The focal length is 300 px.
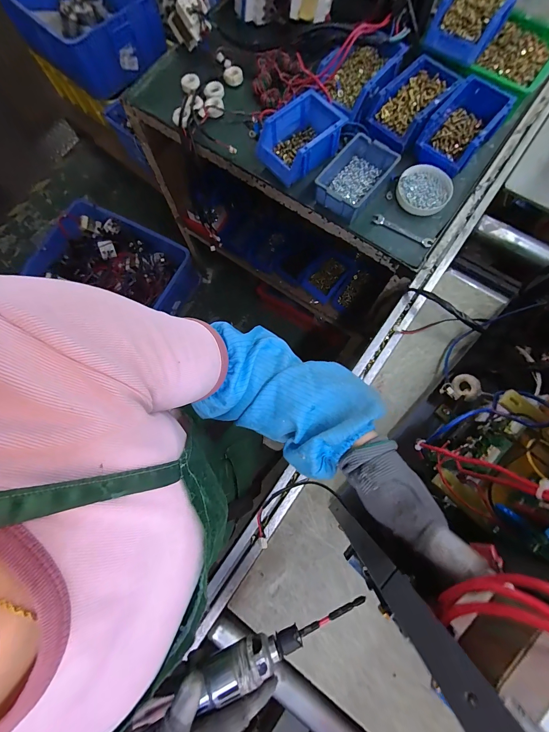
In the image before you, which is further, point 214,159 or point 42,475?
point 214,159

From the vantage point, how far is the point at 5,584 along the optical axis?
5.53 inches

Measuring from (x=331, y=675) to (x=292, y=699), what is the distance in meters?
0.07

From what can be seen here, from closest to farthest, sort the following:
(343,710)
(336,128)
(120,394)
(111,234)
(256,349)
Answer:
(120,394) < (256,349) < (343,710) < (336,128) < (111,234)

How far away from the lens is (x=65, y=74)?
1.37 meters

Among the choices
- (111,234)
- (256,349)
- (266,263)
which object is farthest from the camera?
(111,234)

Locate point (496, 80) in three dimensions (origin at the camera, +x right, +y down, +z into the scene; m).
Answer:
(0.436, -0.562, 0.581)

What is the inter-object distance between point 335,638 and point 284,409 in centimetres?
42.9

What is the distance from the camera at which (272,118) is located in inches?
23.00

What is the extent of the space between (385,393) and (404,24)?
0.76 m

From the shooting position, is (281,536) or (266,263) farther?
(266,263)

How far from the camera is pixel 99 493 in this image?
172 mm

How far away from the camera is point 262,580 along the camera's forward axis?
0.48 metres

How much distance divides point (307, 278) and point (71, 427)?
895mm

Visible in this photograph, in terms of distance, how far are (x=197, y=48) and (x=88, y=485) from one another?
1.02 meters

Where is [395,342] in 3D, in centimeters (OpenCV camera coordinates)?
(22.7, -4.3, 55.8)

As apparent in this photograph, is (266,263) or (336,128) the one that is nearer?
(336,128)

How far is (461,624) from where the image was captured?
0.595 feet

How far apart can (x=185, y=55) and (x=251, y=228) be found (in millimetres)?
436

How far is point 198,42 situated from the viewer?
720mm

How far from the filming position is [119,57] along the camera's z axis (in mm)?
1306

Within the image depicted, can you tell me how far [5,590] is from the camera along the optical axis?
0.14 meters

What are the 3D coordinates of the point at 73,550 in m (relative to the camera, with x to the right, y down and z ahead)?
(-0.107, 0.098, 0.162)
